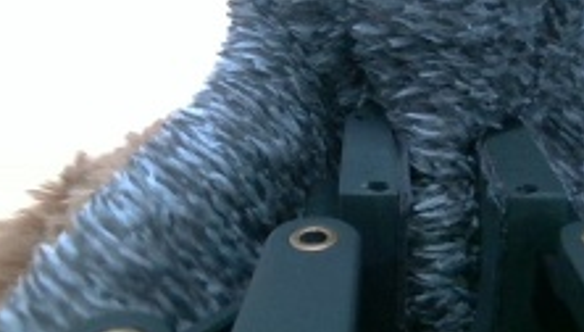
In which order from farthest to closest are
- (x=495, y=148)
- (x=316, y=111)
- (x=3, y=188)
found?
1. (x=3, y=188)
2. (x=316, y=111)
3. (x=495, y=148)

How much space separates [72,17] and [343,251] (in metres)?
0.309

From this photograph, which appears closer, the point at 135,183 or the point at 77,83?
the point at 135,183

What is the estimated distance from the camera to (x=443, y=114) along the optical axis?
9.7cm

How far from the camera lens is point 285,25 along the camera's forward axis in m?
0.108

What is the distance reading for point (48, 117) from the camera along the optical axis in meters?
0.285

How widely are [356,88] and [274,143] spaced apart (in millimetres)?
19

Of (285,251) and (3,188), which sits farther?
(3,188)

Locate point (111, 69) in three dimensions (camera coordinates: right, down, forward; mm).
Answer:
(-88, -49, 306)

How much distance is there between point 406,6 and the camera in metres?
0.098

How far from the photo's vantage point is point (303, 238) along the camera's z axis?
0.079 metres

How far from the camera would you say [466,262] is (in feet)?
0.300

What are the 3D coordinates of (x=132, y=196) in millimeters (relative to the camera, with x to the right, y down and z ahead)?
(-25, 5, 99)

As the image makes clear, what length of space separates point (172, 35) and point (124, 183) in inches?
9.25

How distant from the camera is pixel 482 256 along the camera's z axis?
0.290 feet

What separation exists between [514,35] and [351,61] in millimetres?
31

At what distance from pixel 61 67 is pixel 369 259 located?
266 mm

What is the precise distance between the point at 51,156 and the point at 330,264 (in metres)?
0.224

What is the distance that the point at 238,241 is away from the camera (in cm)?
10.2

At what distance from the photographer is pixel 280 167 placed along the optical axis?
0.107 meters

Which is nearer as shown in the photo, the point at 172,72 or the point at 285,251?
the point at 285,251

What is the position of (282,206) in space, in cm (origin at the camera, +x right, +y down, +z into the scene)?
(-0.1, 0.7, 10.6)

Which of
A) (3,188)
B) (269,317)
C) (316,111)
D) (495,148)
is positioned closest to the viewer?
(269,317)
